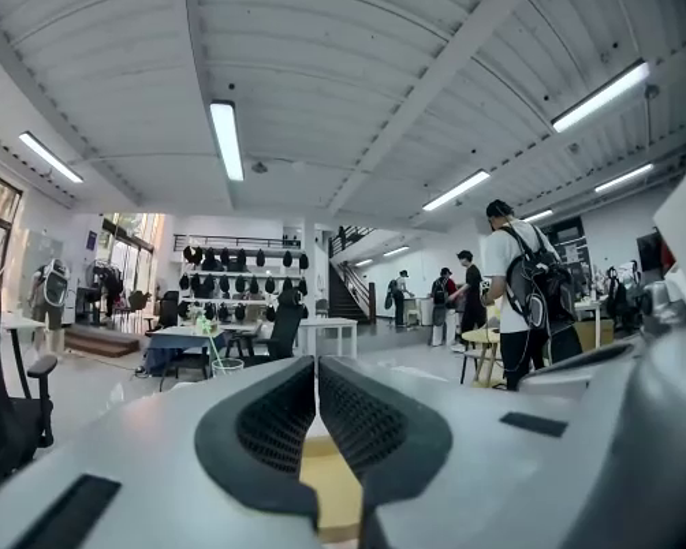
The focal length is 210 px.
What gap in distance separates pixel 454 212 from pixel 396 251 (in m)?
1.64

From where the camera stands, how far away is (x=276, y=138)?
2070 mm

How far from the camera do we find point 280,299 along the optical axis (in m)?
2.09

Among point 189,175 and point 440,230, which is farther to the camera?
point 440,230

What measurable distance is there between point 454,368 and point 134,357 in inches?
194.15

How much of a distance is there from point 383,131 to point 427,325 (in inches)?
159.96

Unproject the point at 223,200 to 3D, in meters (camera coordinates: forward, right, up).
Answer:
(3.346, -2.249, 1.403)

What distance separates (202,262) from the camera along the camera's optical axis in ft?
9.03

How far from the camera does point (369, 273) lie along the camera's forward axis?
16.800ft

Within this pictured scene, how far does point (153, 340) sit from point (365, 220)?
4251 millimetres

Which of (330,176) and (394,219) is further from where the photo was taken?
(394,219)

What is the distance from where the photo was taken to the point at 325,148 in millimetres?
2353

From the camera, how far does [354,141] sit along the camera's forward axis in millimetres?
2264

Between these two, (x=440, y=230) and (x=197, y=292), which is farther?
(x=440, y=230)

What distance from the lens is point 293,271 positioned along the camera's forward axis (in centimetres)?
333.9

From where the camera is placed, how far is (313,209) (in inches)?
161.05

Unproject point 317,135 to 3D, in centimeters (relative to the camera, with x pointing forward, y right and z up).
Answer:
(212.3, -26.6, 164.7)

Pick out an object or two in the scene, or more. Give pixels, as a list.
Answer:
- container (332, 486)
